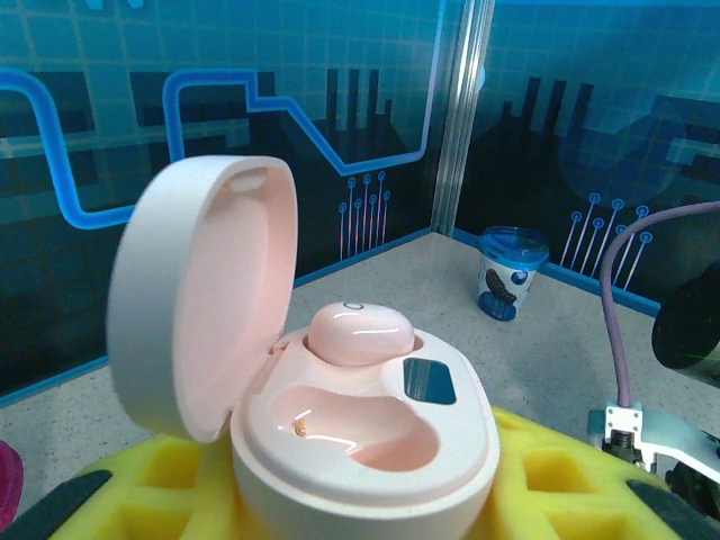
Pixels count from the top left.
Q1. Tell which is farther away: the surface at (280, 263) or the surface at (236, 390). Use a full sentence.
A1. Of the surface at (280, 263) and the surface at (236, 390), the more remote from the camera is the surface at (280, 263).

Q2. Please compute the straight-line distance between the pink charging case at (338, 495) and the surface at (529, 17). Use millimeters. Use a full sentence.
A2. The Euclidean distance from the pink charging case at (338, 495) to the surface at (529, 17) measures 838 mm.

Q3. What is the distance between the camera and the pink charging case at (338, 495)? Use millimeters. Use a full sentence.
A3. In camera coordinates, the pink charging case at (338, 495) has a depth of 49 mm.

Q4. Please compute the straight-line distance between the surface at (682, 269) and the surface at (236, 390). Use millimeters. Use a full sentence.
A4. Taking depth into account, the surface at (682, 269) and the surface at (236, 390) are 790 mm apart.

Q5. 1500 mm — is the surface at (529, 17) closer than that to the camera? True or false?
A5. true

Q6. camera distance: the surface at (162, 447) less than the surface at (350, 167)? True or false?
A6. true

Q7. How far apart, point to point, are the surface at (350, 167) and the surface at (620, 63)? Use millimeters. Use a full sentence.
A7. As the crow flies, the surface at (350, 167) to the surface at (620, 63) is 430 mm.

